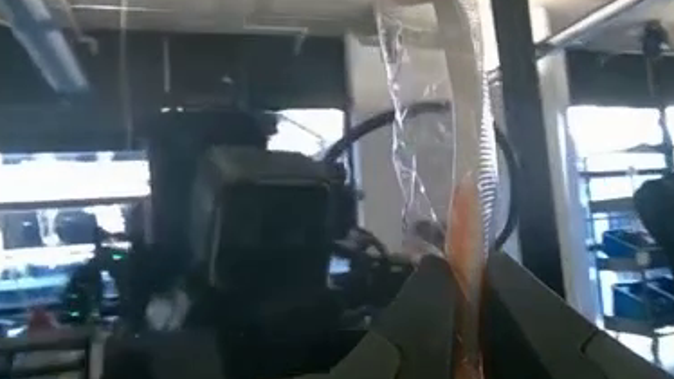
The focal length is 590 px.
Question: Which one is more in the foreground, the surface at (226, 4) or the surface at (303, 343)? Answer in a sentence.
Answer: It's the surface at (303, 343).

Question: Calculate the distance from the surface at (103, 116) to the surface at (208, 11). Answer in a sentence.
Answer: They're about 1.04m apart.

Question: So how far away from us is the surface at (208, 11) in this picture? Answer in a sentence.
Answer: It's about 4.38m away.

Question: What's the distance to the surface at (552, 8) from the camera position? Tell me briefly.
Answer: Looks like 4.16m.

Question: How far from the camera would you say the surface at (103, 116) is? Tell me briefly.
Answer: Close to 4.20m.

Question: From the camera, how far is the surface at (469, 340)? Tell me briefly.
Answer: 0.09m from the camera.

